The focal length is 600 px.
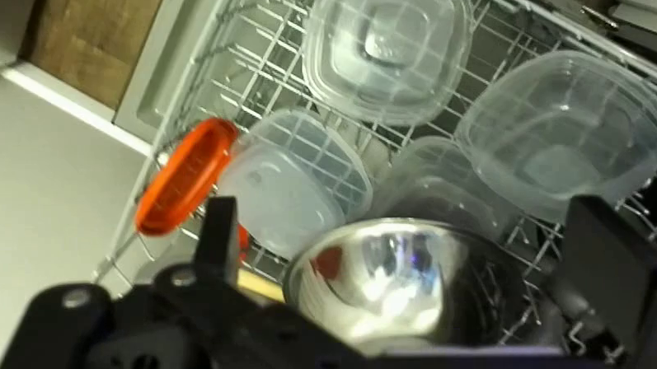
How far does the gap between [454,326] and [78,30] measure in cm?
105.5

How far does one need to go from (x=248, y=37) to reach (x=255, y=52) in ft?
0.072

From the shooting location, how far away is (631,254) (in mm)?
133

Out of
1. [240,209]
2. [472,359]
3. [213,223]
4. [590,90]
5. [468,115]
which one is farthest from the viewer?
[240,209]

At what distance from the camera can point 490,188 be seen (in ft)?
2.085

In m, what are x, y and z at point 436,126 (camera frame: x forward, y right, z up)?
(0.692, 0.122, 0.066)

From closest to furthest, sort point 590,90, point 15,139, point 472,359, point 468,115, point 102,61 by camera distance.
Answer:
point 472,359 < point 590,90 < point 468,115 < point 15,139 < point 102,61

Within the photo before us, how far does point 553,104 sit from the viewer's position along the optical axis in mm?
546

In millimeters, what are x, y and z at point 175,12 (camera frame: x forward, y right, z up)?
(1072, -278, 312)

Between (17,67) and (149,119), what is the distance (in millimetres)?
344

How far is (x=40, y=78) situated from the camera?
1.315 metres

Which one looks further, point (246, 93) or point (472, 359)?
point (246, 93)

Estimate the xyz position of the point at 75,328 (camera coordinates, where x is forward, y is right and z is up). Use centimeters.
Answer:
(9.8, -4.2, -2.4)

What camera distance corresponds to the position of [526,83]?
1.849 feet

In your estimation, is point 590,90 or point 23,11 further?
point 23,11

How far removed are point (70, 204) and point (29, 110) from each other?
0.306 meters

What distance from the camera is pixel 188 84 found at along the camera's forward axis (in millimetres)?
605

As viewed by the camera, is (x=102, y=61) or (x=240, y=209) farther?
(x=102, y=61)

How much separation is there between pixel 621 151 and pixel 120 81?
3.546 ft

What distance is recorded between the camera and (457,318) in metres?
0.660

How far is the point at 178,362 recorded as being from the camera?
11.6cm

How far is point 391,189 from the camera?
678 mm

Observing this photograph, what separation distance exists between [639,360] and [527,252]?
698 millimetres
